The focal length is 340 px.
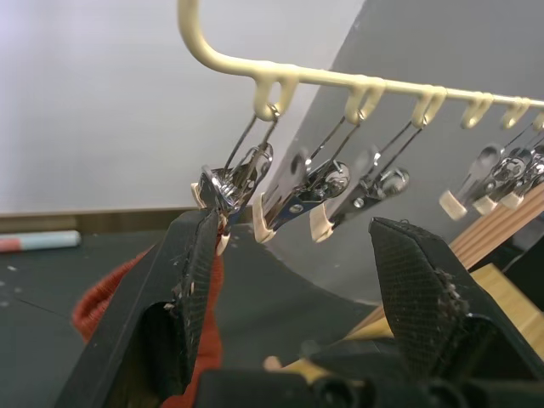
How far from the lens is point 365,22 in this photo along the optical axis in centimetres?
86.7

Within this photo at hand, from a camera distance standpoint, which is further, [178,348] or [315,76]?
[315,76]

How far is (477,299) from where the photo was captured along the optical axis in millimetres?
65

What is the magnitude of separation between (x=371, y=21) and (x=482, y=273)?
672 millimetres

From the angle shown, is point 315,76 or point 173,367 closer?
point 173,367

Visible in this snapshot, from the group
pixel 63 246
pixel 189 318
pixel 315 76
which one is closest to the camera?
pixel 189 318

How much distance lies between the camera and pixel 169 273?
6.6cm

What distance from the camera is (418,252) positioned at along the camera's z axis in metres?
0.077

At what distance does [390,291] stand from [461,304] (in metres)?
0.026

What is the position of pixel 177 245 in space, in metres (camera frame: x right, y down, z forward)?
(-0.021, 0.009, 0.074)

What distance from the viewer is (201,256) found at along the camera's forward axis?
0.076 meters

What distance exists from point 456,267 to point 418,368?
2.3 centimetres

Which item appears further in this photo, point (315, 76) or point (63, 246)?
point (63, 246)

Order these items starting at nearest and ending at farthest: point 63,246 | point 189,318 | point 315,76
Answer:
point 189,318, point 315,76, point 63,246

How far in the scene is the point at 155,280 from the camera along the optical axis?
6.5 centimetres

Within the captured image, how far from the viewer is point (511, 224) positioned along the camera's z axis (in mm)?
458

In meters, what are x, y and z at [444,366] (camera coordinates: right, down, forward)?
(0.035, 0.033, 0.067)

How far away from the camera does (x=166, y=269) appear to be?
6.7 cm

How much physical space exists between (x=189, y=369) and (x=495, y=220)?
53.1 cm

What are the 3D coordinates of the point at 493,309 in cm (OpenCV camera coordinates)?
(4.2, 2.0, 6.3)

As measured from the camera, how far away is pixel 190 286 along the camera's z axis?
0.067m

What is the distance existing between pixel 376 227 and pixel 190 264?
5.9cm
